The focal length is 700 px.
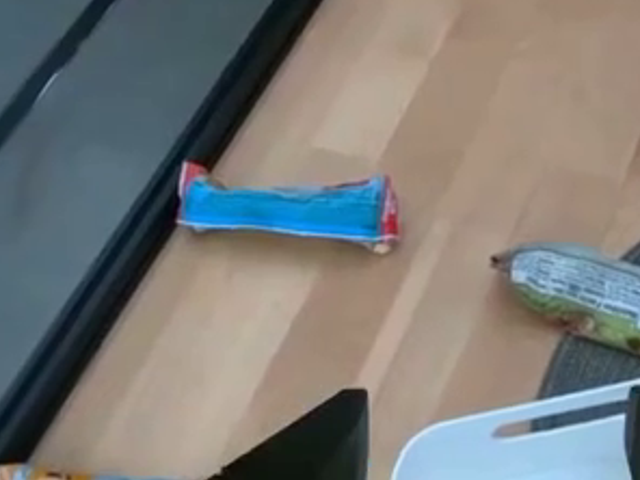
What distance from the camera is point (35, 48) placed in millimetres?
2092

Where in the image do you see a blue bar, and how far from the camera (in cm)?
(290, 208), 39.7 cm

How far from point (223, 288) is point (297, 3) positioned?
0.222m

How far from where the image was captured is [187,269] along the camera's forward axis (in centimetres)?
42.3

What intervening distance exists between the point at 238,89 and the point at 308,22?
0.084 m

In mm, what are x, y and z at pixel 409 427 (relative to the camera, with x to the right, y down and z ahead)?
(45, 92, 336)

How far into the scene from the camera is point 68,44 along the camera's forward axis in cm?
206.4

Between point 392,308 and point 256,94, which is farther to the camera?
point 256,94

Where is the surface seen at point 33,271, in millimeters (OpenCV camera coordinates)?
(-625, 74, 1638)

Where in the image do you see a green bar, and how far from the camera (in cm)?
(623, 305), 32.1 cm

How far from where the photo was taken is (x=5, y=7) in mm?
2240

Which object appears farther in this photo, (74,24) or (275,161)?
(74,24)

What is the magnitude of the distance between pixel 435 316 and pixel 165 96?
1.599m

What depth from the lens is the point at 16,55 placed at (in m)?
2.100

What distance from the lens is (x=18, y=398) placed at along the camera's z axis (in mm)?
385

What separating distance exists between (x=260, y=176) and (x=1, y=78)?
1842 millimetres

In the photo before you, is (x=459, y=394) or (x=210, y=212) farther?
(x=210, y=212)

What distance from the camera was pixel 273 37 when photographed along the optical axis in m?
0.495

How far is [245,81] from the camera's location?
18.79 inches
